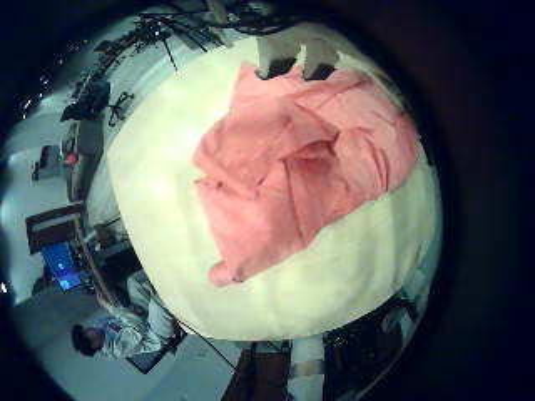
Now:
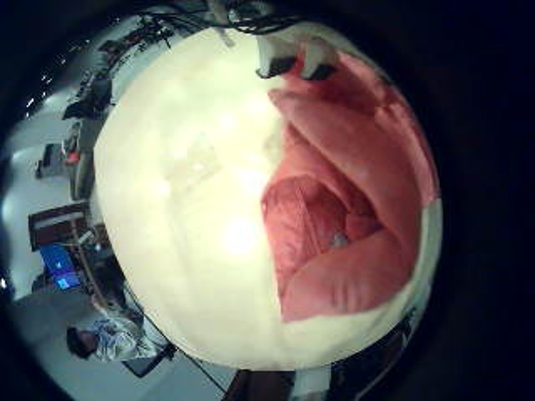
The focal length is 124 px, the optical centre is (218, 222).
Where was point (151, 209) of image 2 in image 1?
[176, 205]
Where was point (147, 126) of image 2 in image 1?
[170, 143]
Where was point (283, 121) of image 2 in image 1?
[265, 151]
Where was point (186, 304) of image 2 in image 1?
[200, 276]
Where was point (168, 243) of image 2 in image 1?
[189, 228]
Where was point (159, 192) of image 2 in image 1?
[184, 193]
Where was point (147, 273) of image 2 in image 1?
[168, 255]
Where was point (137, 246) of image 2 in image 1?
[160, 234]
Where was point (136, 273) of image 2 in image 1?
[155, 258]
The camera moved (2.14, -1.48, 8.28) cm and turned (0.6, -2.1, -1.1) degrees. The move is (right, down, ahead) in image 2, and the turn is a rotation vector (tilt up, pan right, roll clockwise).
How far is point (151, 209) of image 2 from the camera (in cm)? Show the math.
In image 1: (176, 205)
Lens distortion: too large to triangulate
Estimated depth ≈ 16.9 cm
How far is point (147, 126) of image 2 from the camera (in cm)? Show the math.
In image 1: (170, 143)
Lens distortion: too large to triangulate
Estimated depth ≈ 14.5 cm
